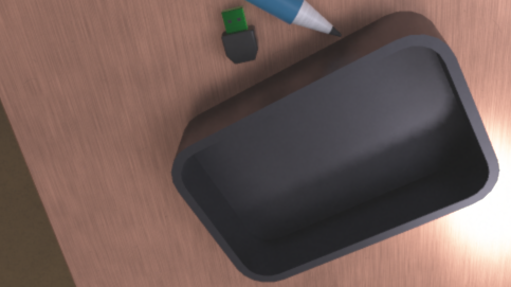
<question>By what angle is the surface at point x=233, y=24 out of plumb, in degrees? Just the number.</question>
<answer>90</answer>
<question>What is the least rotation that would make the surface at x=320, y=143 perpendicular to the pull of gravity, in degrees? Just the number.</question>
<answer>0</answer>
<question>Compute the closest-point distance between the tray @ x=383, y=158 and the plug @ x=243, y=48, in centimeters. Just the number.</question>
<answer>1.5</answer>
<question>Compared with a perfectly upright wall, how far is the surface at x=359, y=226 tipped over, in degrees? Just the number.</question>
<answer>0</answer>
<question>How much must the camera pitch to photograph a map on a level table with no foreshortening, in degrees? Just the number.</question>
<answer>28</answer>
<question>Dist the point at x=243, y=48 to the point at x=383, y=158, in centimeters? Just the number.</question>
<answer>11.2</answer>
